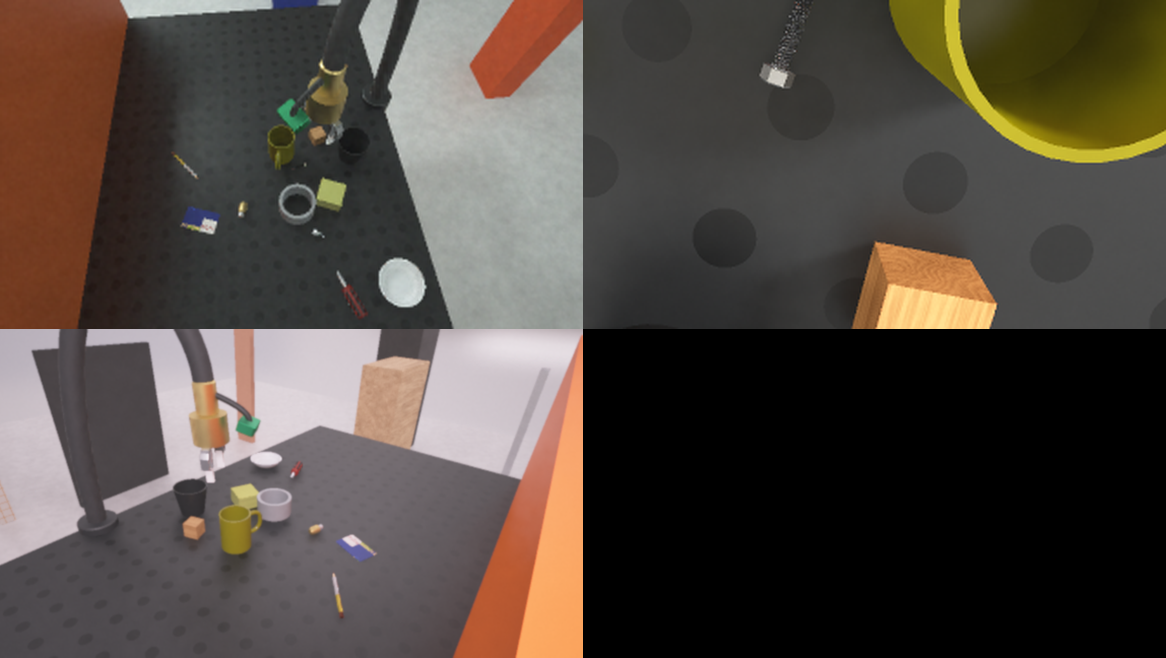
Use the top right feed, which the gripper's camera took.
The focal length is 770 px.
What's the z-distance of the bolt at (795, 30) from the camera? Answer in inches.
9.6 in
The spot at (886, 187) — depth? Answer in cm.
27.0 cm
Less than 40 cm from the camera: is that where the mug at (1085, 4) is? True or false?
true
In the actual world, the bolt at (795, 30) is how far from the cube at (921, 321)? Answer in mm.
100 mm
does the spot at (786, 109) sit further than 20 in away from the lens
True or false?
false
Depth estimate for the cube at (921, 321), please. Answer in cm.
24.7 cm
